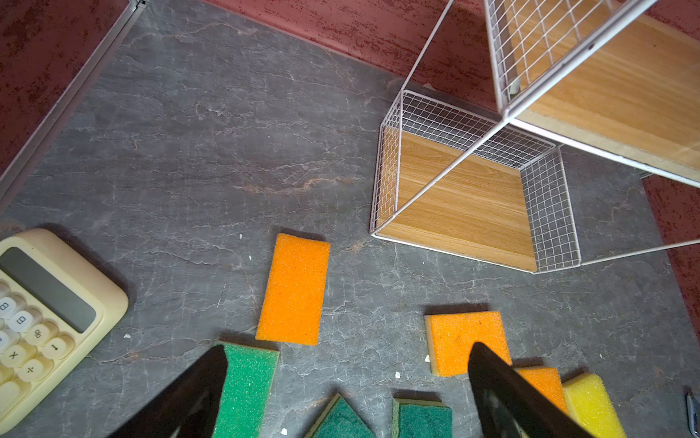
Q1. Please determine whether point column 66, row 43 is closer to the camera than point column 614, row 360. Return a boolean.
A1. true

Q2. Please determine whether the green sponge @ column 247, row 394 is closer to the camera than point column 515, row 248. Return a boolean.
A2. true

Q3. Please determine whether point column 300, row 79 is closer to the camera than point column 64, row 203. Return a boolean.
A3. false

Q4. Please determine whether point column 595, row 266 is closer to the camera than point column 296, row 207. Return a boolean.
A4. false

Q5. How far is point column 614, row 360 located from the green sponge @ column 247, row 394? Round it. Spell it out.
A5. fifty-eight centimetres

